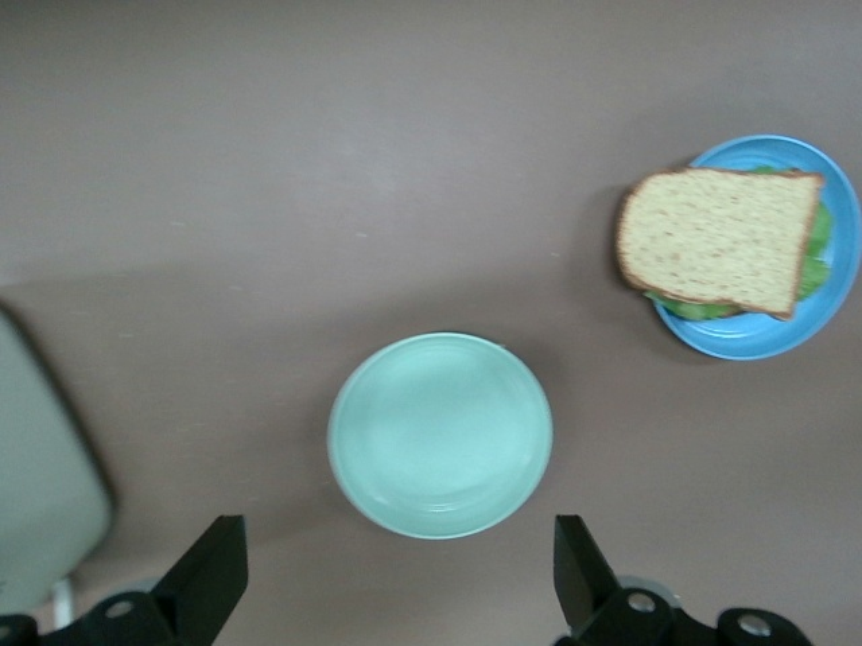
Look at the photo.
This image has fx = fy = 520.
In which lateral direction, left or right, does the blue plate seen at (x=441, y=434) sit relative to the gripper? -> Right
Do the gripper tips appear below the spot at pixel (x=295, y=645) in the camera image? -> No
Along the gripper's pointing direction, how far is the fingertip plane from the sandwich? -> 27.5 centimeters
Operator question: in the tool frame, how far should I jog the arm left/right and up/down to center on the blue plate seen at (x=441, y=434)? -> Right by 1.5 centimeters and down by 6.6 centimeters
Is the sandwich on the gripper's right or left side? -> Right
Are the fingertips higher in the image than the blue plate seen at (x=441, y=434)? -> No
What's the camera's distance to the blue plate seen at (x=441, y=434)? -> 49.3 centimeters
